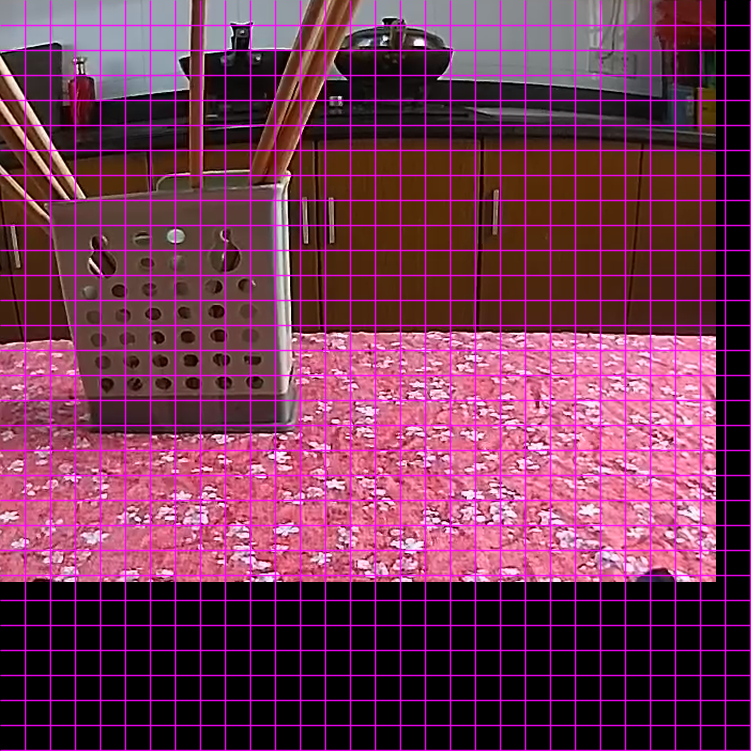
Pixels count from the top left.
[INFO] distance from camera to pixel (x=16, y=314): 1497 mm
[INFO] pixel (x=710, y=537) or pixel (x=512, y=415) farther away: Pixel (x=512, y=415)
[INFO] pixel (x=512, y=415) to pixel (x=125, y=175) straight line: 1259 mm
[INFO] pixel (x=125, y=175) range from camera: 1436 mm
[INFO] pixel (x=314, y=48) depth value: 295 mm
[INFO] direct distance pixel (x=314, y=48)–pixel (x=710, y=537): 295 mm
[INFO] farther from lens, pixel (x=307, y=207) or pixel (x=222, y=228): Pixel (x=307, y=207)
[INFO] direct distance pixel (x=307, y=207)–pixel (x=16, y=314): 769 mm
